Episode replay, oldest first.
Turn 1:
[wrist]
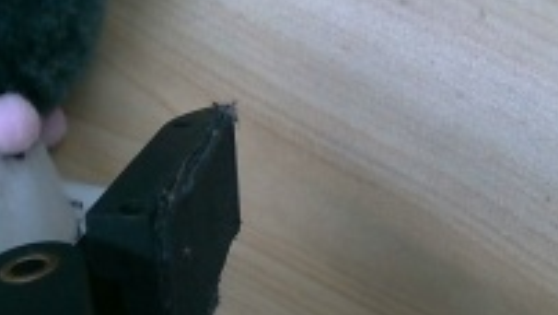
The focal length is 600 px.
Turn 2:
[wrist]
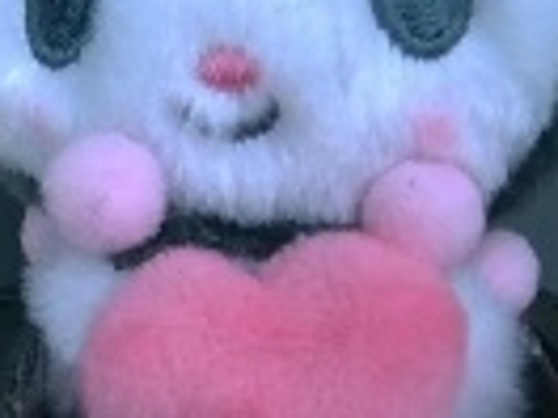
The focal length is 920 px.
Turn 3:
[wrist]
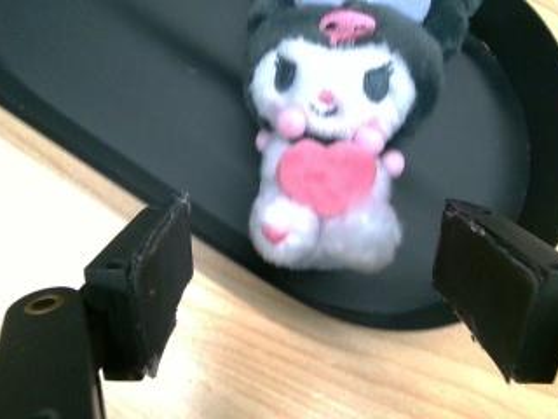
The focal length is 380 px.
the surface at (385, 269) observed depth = 16.8 cm.
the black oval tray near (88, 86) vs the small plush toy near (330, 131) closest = The small plush toy.
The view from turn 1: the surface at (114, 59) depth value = 14.5 cm.
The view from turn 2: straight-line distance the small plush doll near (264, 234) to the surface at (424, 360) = 1.5 cm.
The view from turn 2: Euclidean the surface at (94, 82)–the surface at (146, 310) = 1.8 cm.
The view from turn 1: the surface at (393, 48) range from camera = 14.4 cm.
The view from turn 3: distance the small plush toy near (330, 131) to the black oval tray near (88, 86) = 11.1 cm.
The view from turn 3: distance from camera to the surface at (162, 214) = 9.1 cm.
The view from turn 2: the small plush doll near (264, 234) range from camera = 7.1 cm.
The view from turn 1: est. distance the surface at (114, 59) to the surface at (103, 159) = 2.3 cm.
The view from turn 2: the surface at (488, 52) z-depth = 6.9 cm.
